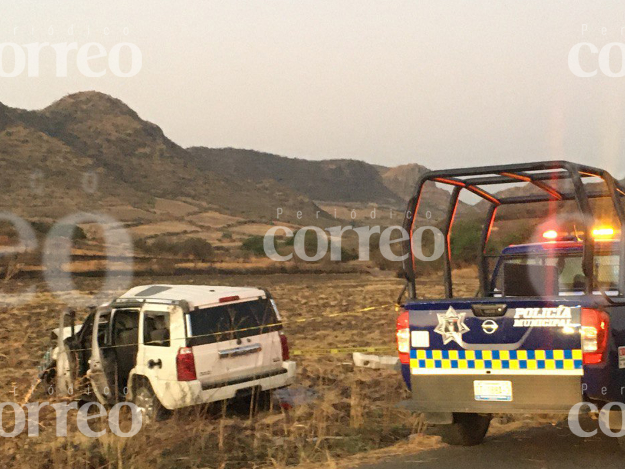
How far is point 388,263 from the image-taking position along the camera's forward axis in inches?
2612

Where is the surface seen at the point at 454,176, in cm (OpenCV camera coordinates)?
(127, -52, 921)

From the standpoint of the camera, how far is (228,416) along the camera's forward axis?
1319 cm

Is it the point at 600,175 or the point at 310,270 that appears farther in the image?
the point at 310,270

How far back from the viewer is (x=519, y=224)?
69244mm

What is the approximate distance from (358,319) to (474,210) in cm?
5196

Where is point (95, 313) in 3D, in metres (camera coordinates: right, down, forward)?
(-2.76, 1.00, 13.26)

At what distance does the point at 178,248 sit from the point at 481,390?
66.0m

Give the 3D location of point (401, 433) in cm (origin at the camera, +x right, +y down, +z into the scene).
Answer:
(97, 216, 1113)

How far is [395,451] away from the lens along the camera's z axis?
10.0 metres

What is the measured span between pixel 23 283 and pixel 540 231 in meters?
22.5

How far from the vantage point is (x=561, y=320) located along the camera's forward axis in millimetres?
8393

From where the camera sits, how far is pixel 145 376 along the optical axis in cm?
1246

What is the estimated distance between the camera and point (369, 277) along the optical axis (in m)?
57.7

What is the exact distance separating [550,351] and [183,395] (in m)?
5.04

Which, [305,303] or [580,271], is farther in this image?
[305,303]

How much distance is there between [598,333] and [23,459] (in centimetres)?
490

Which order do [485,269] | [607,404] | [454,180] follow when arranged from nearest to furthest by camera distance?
[607,404], [454,180], [485,269]

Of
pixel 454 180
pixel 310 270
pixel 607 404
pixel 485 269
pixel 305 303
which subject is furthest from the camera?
pixel 310 270

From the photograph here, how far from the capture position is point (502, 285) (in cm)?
1042

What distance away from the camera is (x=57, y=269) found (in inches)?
2054

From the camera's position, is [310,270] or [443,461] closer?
[443,461]

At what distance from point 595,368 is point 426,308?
1.61 metres
